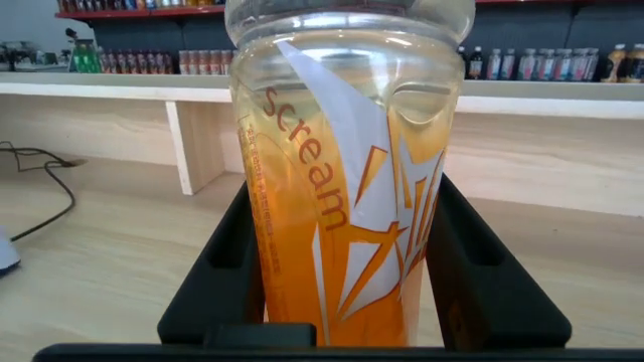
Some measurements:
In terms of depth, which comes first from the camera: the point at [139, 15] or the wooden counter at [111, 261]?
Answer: the wooden counter at [111, 261]
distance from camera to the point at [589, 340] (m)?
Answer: around 0.254 m
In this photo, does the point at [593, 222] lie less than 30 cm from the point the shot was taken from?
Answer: no
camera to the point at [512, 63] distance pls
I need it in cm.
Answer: around 148.2 cm
